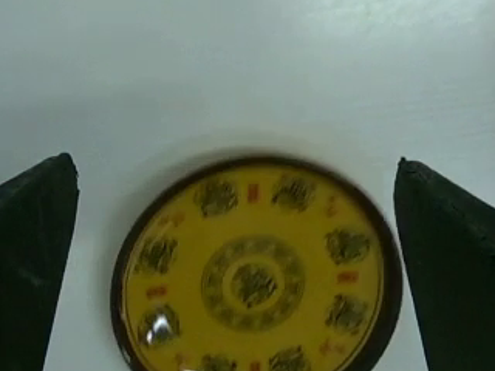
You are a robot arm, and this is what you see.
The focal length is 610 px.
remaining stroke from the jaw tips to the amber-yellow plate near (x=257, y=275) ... 5.3cm
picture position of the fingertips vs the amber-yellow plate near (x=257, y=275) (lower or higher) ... higher
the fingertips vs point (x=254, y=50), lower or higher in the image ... lower
